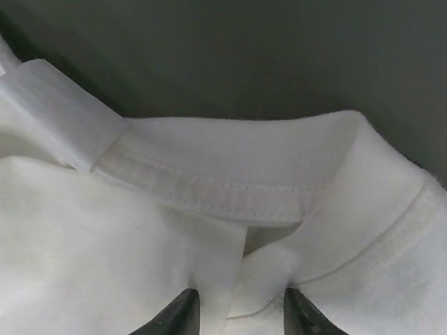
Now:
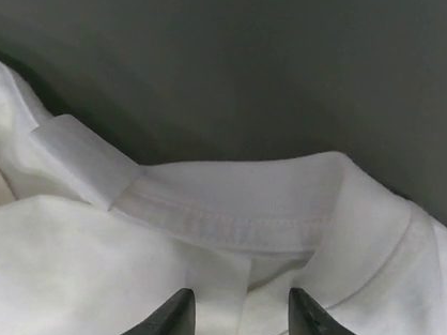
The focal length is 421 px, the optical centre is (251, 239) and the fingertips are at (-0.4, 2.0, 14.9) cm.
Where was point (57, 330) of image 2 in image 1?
[36, 302]
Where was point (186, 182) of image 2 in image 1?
[177, 141]
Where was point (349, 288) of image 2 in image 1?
[342, 257]
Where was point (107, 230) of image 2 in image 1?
[89, 194]
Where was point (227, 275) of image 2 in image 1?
[221, 245]
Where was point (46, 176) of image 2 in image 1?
[19, 133]
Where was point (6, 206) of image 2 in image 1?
out of view
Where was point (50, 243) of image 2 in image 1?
[25, 209]
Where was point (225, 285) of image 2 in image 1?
[218, 255]
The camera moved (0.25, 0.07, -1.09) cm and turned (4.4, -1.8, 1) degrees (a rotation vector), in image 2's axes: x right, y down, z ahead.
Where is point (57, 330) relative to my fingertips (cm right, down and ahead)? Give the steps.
Same point in image 1: (36, 302)
Lens distortion: small
Corrected for the turn = (36, 302) rotated by (-4.4, 1.8, -1) degrees = (51, 338)
Shift in y = 338 - 330 = 8 px, too small to triangulate
Estimated depth ≈ 18.7 cm
Right of the camera = (x - centre x) * depth / focal length = (57 - 251) * 18.7 / 421 = -8.6 cm
Down from the camera = (y - centre y) * depth / focal length = (330 - 239) * 18.7 / 421 = 4.0 cm
From the fingertips = (right, down, depth) - fingertips = (-8.6, 4.0, 18.7) - (-0.4, 2.0, 14.9) = (-8.2, 2.0, 3.8) cm
Would closing now pinch that exact spot? no
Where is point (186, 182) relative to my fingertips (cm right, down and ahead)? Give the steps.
Same point in image 1: (177, 141)
Lens distortion: small
Corrected for the turn = (177, 141) rotated by (-4.4, 1.8, -1) degrees = (190, 176)
Shift in y = 176 - 182 = -6 px, too small to triangulate
Estimated depth ≈ 13.4 cm
Right of the camera = (x - centre x) * depth / focal length = (186 - 251) * 13.4 / 421 = -2.1 cm
Down from the camera = (y - centre y) * depth / focal length = (182 - 239) * 13.4 / 421 = -1.8 cm
From the fingertips = (right, down, depth) - fingertips = (-2.1, -1.8, 13.4) - (-0.4, 2.0, 14.9) = (-1.7, -3.8, -1.5) cm
Would closing now pinch that exact spot? no
